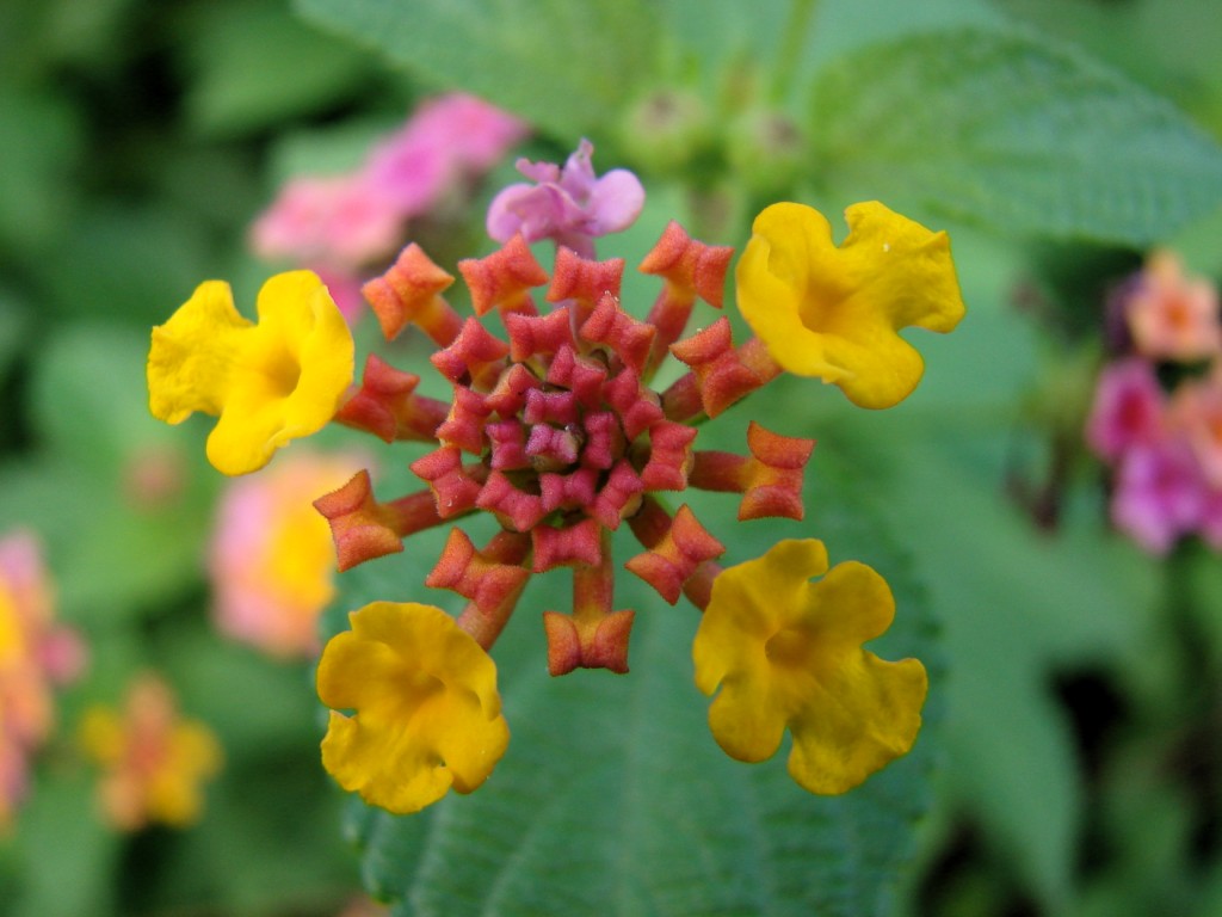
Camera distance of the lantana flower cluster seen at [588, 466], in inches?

2.7

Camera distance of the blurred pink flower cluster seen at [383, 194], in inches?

4.5

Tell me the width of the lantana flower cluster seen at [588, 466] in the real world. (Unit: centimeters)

2.8

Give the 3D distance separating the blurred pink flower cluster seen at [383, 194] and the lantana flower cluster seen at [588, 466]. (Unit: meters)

0.049

